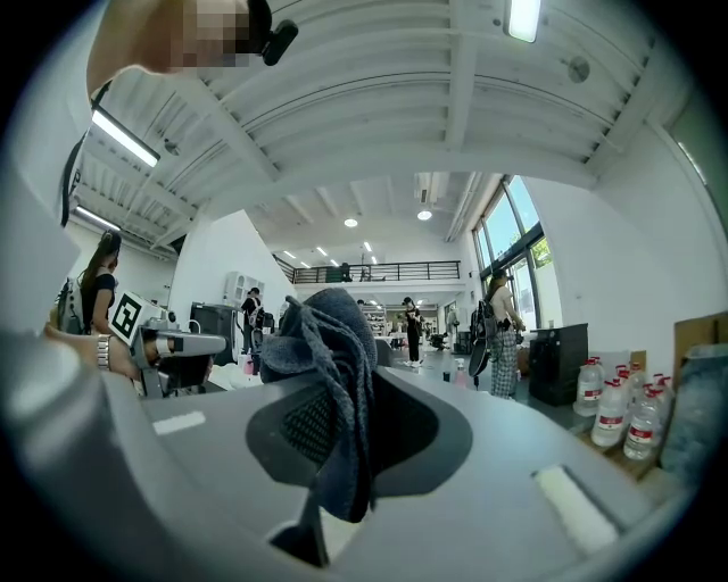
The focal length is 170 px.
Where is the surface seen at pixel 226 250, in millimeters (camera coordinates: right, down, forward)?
(-3084, -752, 3181)

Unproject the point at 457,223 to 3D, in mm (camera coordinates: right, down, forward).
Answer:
(3555, -2344, 5915)

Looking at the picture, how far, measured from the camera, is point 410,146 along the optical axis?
1.36 m

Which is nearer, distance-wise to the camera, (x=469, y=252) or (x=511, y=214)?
(x=511, y=214)

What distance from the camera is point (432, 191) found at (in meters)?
5.10

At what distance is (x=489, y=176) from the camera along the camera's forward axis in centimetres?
347.9

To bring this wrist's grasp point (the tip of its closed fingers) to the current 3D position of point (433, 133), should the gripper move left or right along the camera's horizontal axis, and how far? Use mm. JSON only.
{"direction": "right", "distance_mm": 652}

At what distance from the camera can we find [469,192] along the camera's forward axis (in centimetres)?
439.5

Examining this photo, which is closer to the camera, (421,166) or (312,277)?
(421,166)

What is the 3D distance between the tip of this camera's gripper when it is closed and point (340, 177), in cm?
190.3

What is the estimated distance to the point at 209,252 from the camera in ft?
8.89

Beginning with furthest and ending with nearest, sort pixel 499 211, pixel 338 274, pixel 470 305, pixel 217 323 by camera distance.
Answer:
pixel 338 274 → pixel 470 305 → pixel 499 211 → pixel 217 323

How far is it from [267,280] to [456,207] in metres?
6.83

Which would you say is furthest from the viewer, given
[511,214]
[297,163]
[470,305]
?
[470,305]

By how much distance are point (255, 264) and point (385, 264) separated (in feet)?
16.07

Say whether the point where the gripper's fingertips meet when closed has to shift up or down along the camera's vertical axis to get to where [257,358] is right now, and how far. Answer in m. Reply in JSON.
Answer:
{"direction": "down", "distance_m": 0.552}

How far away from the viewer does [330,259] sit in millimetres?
7813

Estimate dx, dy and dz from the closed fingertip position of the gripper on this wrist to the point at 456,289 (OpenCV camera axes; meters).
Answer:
(3.736, 0.150, 6.395)

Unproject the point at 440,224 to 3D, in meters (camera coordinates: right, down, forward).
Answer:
(3.317, -2.632, 6.951)

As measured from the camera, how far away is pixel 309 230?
7.88 m

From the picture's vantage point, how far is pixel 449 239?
22.533 ft

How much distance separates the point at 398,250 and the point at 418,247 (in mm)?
844

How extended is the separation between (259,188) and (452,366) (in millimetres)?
5053

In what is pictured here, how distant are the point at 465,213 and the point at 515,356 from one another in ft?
18.04

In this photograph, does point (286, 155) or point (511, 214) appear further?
point (511, 214)

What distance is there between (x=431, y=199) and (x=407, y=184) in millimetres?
1029

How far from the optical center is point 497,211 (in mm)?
4035
